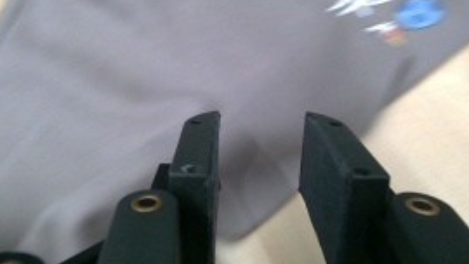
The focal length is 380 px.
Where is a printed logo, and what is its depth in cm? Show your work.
Position in the image: (419, 13)
Edge pixels: (395, 13), (443, 13)
Span in pixels = 443 - 395 = 48 px
Actual span ≈ 2.1 cm
Depth = focal length * actual span / span in pixels = 380 * 2.1 / 48 = 16.6 cm
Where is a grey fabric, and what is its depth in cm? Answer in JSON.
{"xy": [165, 23], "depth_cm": 19.6}
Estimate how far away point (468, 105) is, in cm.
15.3
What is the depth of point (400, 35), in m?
0.171
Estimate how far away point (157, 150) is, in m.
0.162
